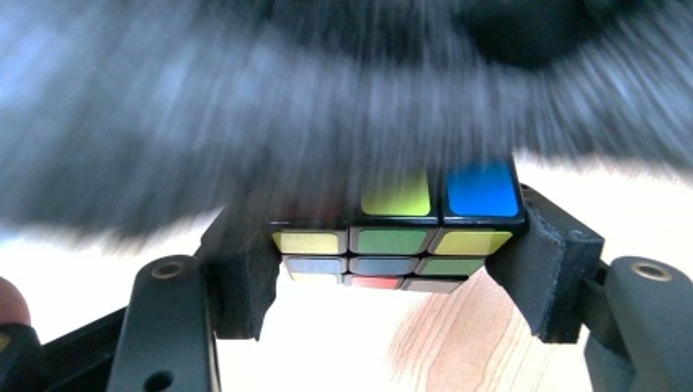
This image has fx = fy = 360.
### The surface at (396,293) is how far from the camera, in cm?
19.8 cm.

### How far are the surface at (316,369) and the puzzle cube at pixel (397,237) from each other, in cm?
13.8 cm.

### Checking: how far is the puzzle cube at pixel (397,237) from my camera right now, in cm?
8.2 cm.

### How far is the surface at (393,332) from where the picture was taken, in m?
0.186 m.

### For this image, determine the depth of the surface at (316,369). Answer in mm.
189 mm.

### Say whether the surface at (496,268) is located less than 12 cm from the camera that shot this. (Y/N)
Y.

